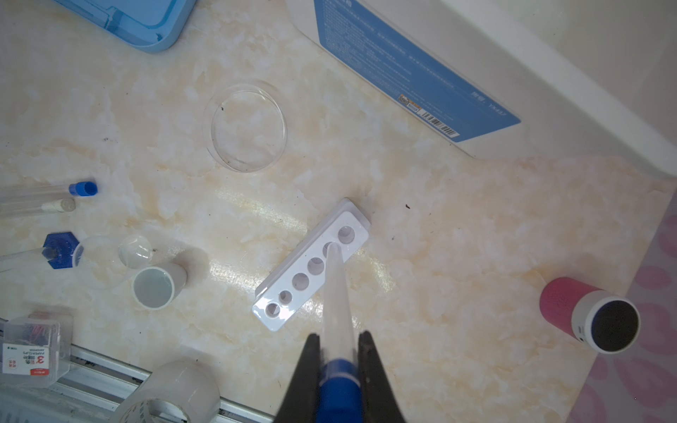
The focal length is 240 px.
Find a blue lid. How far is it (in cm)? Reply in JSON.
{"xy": [146, 22], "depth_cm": 25.9}
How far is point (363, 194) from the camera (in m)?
0.288
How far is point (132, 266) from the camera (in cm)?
28.5
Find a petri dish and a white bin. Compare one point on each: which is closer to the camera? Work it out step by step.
Petri dish: pixel (243, 119), depth ≈ 27.6 cm
White bin: pixel (516, 103), depth ≈ 15.7 cm
Depths: 15.7 < 27.6
Closer: white bin
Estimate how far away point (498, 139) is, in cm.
21.0
